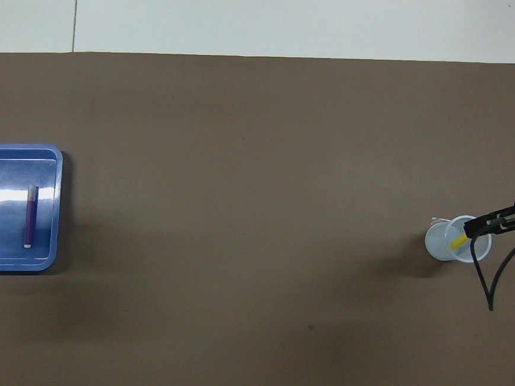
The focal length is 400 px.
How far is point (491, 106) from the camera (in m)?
0.926
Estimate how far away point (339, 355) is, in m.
0.846
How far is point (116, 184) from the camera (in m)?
0.889
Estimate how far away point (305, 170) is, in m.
0.899
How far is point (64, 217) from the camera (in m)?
0.866
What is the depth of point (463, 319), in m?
0.853
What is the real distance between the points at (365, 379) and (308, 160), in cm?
47.7
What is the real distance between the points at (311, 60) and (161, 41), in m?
0.350
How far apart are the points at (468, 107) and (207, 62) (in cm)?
60.5
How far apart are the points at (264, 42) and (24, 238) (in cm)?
68.6
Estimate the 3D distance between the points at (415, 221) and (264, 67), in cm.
48.3
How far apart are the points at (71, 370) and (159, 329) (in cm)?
19.3
